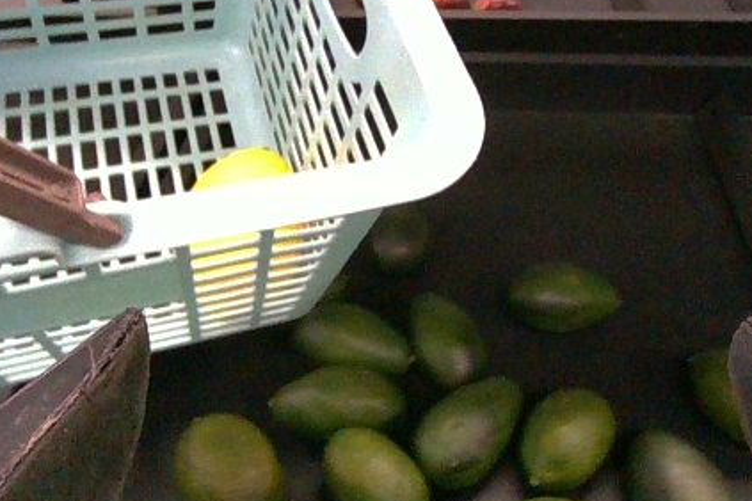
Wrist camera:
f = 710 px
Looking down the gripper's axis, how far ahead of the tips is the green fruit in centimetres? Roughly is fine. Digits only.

19

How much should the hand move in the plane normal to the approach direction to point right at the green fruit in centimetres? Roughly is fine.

left: 1, down: 28

